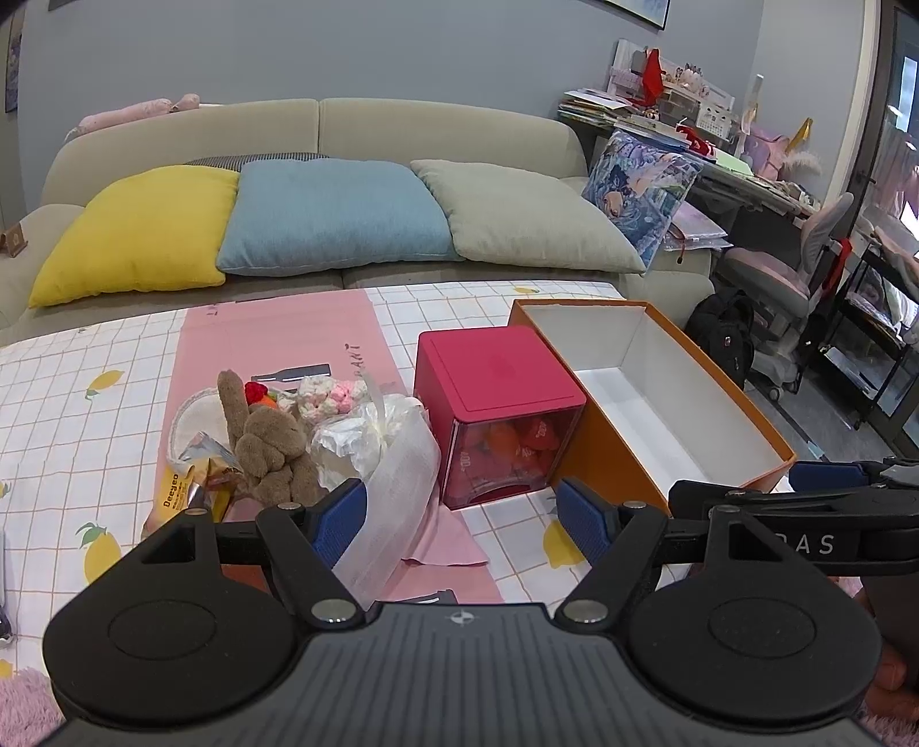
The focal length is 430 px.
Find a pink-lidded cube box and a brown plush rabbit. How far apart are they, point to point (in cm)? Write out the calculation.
Pink-lidded cube box: at (494, 413), depth ≈ 32.3 cm
Brown plush rabbit: at (267, 446), depth ≈ 27.2 cm
Difference across the image ≈ 16.0 cm
Depth difference = 32.3 - 27.2 = 5.1 cm
Total distance = √(difference across the image² + depth difference²) = √(16.0² + 5.1²) = 16.8 cm
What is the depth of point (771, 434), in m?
0.371
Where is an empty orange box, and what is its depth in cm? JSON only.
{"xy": [678, 413], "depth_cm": 50.4}
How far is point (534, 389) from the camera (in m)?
0.351
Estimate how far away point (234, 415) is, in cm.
30.1
